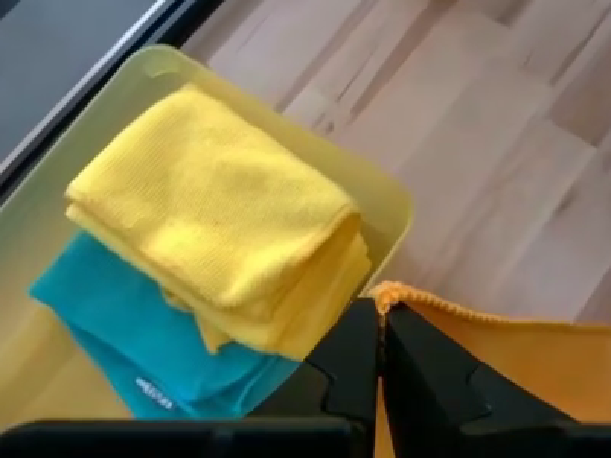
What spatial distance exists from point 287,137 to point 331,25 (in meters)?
0.093

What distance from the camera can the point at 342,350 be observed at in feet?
0.252

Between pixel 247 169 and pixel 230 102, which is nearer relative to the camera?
pixel 247 169

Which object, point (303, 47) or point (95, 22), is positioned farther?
point (95, 22)

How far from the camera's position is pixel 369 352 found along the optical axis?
0.076 m

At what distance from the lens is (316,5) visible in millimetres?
356

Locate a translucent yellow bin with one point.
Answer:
(179, 61)

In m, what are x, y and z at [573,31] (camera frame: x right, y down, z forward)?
(0.179, -0.132, 0.317)

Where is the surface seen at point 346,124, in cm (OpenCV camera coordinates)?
(2.7, -6.9, 32.5)

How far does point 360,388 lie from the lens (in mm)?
65

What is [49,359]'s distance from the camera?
1.026 ft

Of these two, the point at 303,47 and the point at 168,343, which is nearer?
the point at 168,343

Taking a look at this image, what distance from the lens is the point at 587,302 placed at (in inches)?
10.54

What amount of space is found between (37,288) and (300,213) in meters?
0.175

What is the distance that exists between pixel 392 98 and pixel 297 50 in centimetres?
7.7

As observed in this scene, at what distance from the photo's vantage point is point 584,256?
0.275m

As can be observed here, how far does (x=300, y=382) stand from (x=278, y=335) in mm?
199

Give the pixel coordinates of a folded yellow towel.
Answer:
(217,204)

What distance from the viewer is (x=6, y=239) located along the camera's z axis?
0.334 metres
